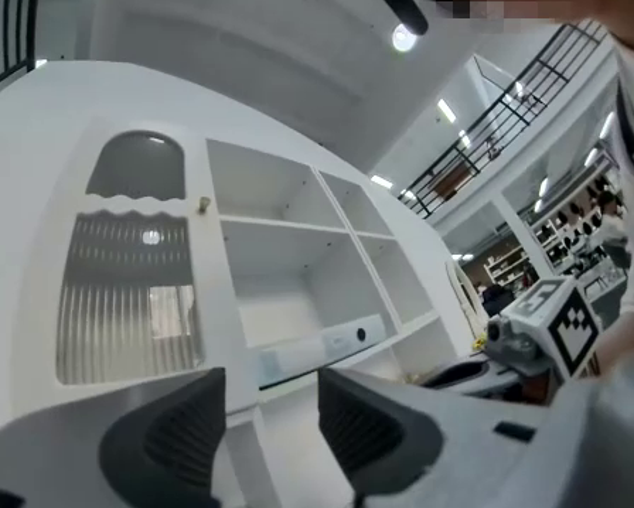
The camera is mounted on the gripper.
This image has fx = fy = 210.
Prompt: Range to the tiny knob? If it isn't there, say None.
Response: around 33.8 centimetres

